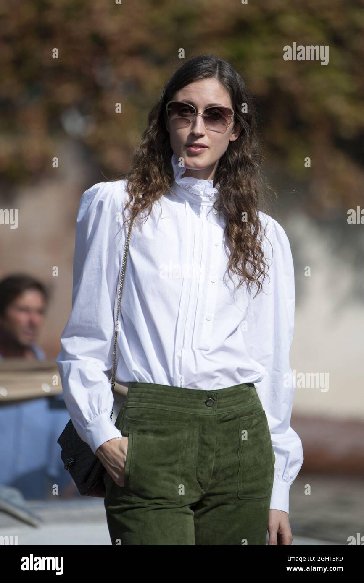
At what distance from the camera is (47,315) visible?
11445mm

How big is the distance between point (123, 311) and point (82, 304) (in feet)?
0.34

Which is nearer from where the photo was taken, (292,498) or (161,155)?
(161,155)

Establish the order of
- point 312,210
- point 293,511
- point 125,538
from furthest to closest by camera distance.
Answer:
point 312,210 > point 293,511 > point 125,538

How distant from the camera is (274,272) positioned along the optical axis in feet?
13.4

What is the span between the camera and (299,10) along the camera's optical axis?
454 inches

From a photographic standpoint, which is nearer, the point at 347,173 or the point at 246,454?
the point at 246,454

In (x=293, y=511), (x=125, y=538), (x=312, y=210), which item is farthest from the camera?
(x=312, y=210)

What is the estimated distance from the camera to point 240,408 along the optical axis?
3631mm

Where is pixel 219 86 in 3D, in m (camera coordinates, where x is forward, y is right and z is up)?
(3.89, 0.10, 0.54)

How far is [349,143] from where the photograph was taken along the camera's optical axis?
40.3ft

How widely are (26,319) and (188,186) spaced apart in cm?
753

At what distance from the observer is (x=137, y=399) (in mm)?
3490

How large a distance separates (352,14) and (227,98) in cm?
800

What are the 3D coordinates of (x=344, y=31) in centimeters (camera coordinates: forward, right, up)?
(1170, 129, 208)

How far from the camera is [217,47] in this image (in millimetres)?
11445

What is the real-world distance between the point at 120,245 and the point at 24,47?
26.4 ft

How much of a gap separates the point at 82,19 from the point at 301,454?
7796mm

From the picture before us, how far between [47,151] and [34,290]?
1116 millimetres

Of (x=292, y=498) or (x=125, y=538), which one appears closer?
(x=125, y=538)

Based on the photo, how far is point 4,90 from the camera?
454 inches

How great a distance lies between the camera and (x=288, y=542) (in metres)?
3.96

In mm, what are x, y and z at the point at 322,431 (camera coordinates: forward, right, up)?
(12320, 1175, -1175)
